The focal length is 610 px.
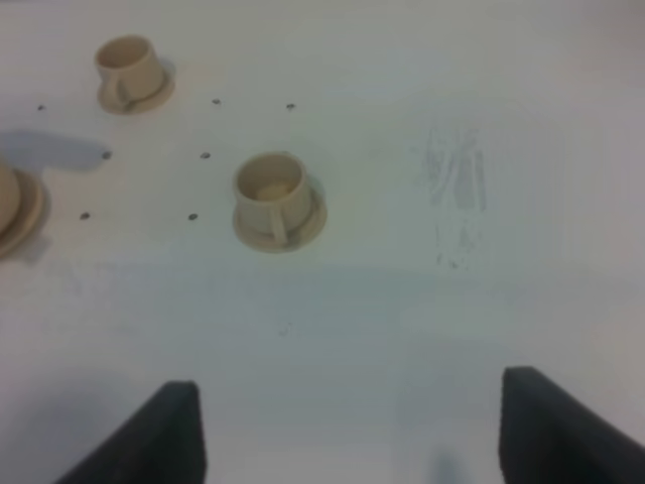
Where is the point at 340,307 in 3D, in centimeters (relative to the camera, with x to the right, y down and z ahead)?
(1.3, 4.1, 40.9)

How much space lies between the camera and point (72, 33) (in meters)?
0.66

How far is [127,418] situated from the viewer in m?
0.37

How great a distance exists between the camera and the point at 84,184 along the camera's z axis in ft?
1.67

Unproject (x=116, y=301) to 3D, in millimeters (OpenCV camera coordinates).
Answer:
(-143, 39, 429)

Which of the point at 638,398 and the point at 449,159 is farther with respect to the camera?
the point at 449,159

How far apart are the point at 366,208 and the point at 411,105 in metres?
0.13

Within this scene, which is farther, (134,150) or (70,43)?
(70,43)

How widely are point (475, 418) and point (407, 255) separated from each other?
0.12 m

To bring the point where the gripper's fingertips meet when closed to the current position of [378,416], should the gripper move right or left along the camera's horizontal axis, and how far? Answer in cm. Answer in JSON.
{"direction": "right", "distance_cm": 3.0}

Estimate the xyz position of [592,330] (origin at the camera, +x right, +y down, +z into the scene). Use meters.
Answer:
(0.169, 0.052, 0.382)

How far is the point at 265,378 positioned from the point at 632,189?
30.1cm

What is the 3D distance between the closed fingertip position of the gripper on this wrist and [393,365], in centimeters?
26.6

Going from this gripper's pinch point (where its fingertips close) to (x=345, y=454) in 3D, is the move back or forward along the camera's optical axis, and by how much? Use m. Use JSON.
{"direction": "forward", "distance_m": 0.227}

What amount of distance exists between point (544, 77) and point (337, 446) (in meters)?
0.38

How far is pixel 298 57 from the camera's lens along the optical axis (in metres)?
0.59

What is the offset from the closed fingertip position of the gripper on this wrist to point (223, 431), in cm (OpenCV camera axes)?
(-6.2, 7.9, 24.2)

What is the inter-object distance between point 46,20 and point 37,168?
0.818 feet

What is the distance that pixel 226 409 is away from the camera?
14.57 inches

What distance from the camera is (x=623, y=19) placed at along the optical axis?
58.5cm

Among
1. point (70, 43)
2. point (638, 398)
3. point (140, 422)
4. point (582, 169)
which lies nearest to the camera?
point (140, 422)

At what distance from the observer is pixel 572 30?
58.1 cm

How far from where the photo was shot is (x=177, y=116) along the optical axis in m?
0.55

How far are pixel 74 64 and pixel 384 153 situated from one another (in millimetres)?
345

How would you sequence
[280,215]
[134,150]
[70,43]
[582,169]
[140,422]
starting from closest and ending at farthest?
[140,422] → [280,215] → [582,169] → [134,150] → [70,43]

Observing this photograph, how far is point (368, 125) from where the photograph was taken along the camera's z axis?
52.4 centimetres

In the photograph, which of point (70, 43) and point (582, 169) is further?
point (70, 43)
